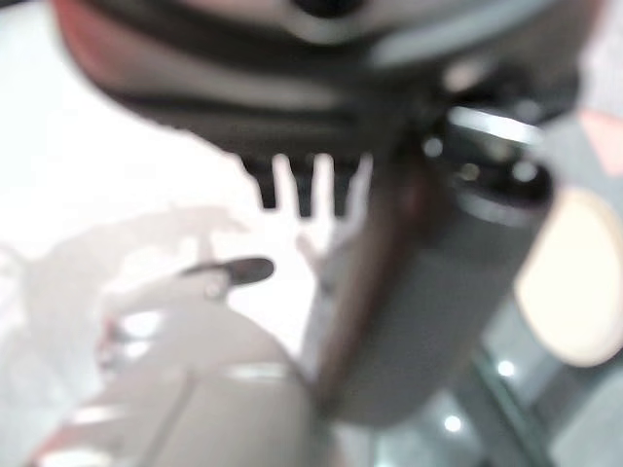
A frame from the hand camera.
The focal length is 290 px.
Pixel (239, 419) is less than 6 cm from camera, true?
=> No
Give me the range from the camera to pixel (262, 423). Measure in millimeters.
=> About 91 mm
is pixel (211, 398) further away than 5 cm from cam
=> Yes
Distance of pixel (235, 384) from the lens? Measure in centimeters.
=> About 10.5 cm
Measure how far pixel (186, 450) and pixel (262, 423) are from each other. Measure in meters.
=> About 0.021 m
